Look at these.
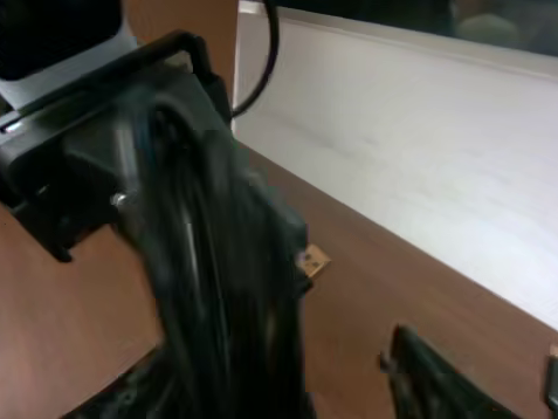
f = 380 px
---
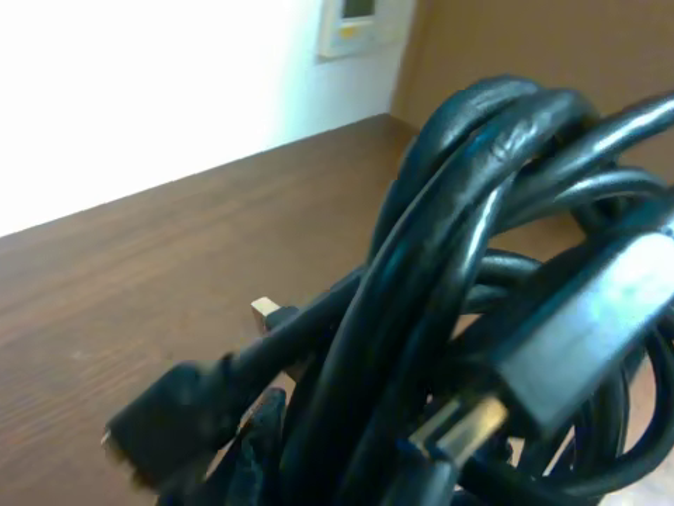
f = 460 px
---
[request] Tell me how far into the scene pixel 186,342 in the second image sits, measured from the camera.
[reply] 16.8 in
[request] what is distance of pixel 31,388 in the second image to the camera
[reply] 14.4 in
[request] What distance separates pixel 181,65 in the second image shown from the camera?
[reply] 21.3 in
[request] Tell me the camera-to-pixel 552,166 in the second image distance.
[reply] 3.1 in
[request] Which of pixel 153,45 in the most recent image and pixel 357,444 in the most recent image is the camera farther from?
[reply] Pixel 153,45 in the most recent image
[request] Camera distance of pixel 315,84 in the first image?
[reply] 34.9 in
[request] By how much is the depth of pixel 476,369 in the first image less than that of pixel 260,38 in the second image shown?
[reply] 3.7 in
